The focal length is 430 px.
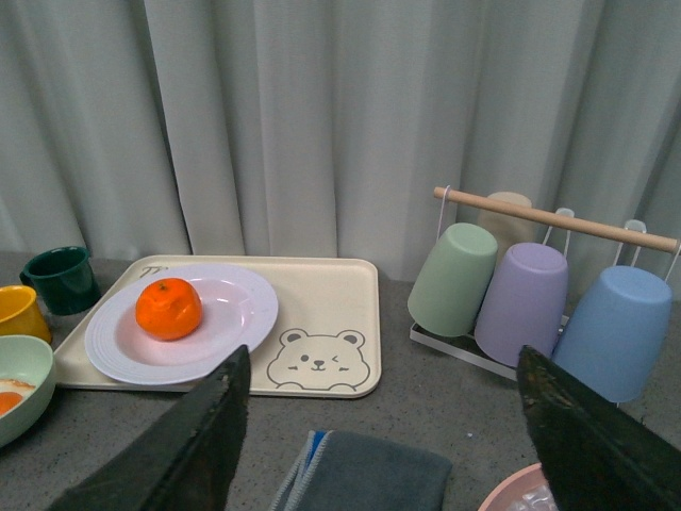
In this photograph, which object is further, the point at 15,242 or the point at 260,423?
the point at 15,242

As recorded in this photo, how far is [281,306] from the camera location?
58.4 centimetres

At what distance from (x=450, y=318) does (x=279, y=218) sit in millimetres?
302

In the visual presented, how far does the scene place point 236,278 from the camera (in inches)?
23.27

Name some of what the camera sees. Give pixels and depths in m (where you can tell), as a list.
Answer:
- cup rack [479,357]
- plate [229,319]: 0.552 m
- orange [168,308]: 0.493 m

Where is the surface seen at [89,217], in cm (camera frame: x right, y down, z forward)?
(-41.2, -7.1, 69.0)

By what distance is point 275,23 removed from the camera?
47.1 cm

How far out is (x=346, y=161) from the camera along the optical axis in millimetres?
579

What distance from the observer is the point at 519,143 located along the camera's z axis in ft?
1.755

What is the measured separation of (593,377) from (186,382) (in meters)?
0.392

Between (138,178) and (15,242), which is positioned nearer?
(138,178)

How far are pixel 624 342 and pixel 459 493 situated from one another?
0.187 m

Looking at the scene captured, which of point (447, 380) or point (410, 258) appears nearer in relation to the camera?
point (447, 380)

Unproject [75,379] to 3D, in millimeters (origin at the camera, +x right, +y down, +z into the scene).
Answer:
(-297, 133, 469)

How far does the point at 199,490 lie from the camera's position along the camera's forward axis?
0.240 feet

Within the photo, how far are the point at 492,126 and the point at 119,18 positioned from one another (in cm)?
47.6

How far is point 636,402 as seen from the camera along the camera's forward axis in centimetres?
44.0

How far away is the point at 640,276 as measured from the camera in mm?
360
